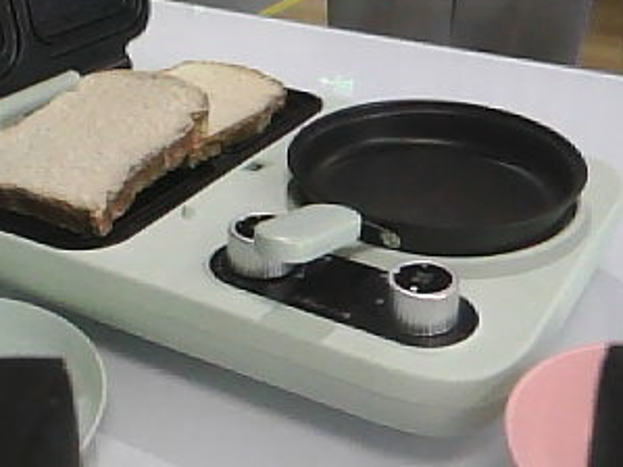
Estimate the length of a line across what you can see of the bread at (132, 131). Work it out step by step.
Actual span ≈ 13.2 cm
Opposite edges: (9, 210), (199, 89)
Span in the image = √((199 - 9)² + (210 - 89)²) = 225 px
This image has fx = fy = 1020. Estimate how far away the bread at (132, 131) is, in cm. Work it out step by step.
Depth = focal length · actual span / span in the image = 1020 · 13.2 / 225 = 59.8 cm
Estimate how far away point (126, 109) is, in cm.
59.2
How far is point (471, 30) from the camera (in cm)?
186.6
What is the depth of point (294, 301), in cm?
46.3
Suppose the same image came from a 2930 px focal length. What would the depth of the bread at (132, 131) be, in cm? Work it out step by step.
Depth = focal length · actual span / span in the image = 2930 · 13.2 / 225 = 171.9 cm
